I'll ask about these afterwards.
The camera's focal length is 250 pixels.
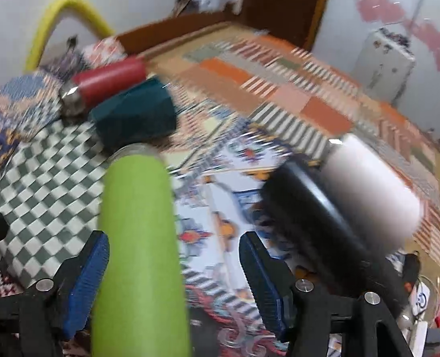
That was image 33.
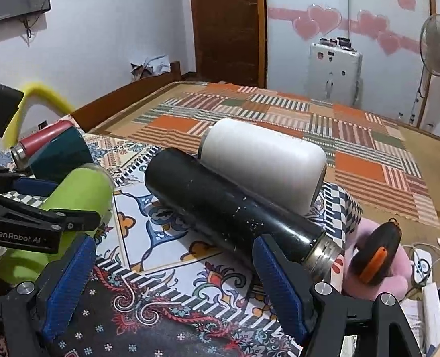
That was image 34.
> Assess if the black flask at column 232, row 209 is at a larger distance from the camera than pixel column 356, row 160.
no
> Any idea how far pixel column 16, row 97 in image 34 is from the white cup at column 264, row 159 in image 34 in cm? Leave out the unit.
21.8
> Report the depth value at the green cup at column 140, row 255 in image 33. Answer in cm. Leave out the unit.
14.9
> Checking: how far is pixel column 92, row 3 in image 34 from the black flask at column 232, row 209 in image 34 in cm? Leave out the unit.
185.4
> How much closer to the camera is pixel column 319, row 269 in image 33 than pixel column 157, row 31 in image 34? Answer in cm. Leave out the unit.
187.7
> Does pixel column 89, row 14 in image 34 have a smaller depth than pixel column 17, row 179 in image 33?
no
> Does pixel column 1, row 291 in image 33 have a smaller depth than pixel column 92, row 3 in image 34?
yes
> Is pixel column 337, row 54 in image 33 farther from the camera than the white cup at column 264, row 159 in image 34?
yes
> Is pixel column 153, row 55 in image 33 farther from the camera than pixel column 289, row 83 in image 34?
no
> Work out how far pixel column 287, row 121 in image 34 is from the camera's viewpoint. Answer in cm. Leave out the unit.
96.9
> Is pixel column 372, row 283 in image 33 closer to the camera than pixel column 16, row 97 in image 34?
no
